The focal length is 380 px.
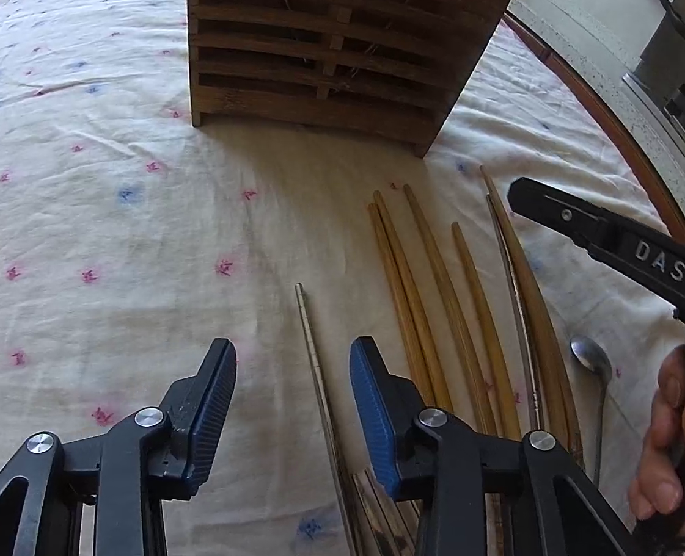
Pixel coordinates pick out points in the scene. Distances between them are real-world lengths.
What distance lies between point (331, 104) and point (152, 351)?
14.8cm

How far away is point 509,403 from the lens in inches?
6.15

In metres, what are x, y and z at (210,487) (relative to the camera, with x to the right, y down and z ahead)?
(-0.042, 0.073, 0.109)

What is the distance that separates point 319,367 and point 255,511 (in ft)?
0.196

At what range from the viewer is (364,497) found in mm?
123

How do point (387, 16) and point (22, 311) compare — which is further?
point (387, 16)

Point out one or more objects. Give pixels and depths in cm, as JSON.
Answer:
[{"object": "metal chopstick", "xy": [316, 370], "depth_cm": 14.0}, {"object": "wooden holder", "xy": [337, 35], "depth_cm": 14.7}, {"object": "bamboo chopsticks", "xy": [420, 291], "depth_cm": 17.2}, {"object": "spoon", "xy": [589, 358], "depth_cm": 18.1}, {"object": "fork", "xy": [383, 514], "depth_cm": 12.1}, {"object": "tablecloth", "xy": [33, 218], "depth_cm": 13.0}]

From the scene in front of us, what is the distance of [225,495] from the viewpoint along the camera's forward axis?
11.0 cm

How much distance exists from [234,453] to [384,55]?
18.5cm

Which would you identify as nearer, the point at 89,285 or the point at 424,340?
the point at 89,285

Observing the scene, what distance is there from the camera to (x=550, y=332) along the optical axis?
182 mm

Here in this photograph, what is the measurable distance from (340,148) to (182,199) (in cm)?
9.3

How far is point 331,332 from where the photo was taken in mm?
150

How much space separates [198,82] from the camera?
16.1 cm

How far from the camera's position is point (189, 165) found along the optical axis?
0.168m

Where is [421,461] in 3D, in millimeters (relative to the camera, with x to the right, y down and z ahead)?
(19, 41, 76)

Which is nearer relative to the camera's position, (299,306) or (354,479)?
(354,479)

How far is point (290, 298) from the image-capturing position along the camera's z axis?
152 millimetres
